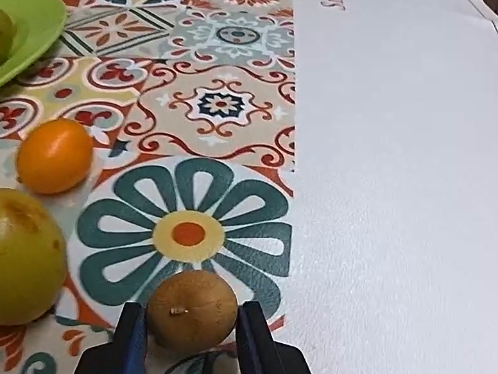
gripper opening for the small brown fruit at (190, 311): 3cm.
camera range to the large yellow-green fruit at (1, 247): 11cm.
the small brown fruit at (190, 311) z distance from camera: 11cm.
